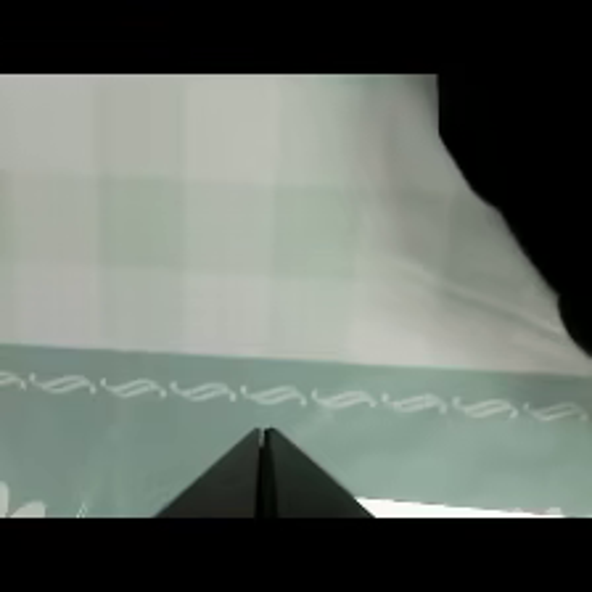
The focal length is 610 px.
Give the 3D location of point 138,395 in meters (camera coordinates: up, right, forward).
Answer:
(-0.036, -0.064, 0.330)

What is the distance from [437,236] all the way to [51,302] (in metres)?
0.20

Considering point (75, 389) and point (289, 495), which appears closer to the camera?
point (289, 495)

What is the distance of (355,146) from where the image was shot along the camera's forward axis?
0.28 meters

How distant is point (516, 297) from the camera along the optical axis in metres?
0.30

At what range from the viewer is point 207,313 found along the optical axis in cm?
31.4

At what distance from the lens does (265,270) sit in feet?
1.00

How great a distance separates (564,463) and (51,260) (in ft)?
0.98

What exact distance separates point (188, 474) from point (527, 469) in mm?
191

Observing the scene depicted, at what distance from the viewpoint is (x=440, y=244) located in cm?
29.6

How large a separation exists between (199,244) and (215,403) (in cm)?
8.8

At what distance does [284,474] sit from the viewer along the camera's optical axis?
0.15m

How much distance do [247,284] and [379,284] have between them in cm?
6.7

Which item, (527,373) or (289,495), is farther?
(527,373)

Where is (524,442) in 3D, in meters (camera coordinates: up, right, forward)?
(-0.063, 0.147, 0.334)

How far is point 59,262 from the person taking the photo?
1.002ft

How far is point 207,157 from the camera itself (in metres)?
0.28

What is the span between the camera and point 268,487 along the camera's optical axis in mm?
172

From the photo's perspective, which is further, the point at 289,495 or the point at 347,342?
the point at 347,342

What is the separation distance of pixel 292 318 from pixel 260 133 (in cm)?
9.3

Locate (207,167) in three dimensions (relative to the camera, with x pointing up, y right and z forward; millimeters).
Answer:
(76, -23, 286)
